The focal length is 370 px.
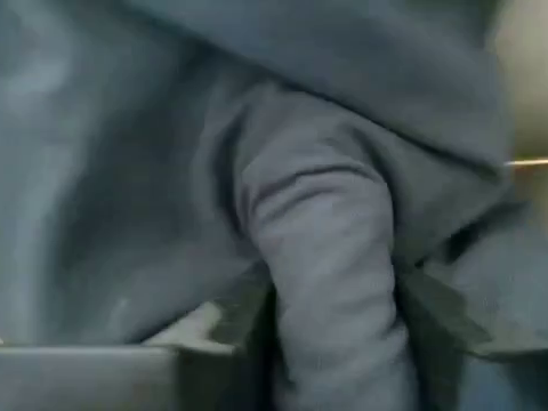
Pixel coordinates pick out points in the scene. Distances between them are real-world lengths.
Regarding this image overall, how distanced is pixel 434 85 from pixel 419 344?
6.7cm

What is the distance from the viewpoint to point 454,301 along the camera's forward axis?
0.072 metres

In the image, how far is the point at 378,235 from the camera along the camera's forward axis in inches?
3.20

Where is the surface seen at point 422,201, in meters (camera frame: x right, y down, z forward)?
(0.040, -0.001, 0.097)

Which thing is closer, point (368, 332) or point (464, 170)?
point (368, 332)

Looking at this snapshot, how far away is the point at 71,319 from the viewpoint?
4.57 inches

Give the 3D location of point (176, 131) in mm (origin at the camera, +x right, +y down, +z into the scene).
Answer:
(-29, -22, 113)

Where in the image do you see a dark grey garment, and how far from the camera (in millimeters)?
(324, 309), 75 millimeters

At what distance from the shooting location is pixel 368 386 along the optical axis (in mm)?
72

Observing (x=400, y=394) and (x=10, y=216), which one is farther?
(x=10, y=216)

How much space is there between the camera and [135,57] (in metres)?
0.107

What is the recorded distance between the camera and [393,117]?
10.0 centimetres

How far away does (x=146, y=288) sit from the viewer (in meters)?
0.111

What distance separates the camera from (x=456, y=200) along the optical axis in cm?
10.0

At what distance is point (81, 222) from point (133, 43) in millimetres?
54

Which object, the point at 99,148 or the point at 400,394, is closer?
the point at 400,394

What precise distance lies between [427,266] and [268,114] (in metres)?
0.062

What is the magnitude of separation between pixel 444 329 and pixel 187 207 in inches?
3.03
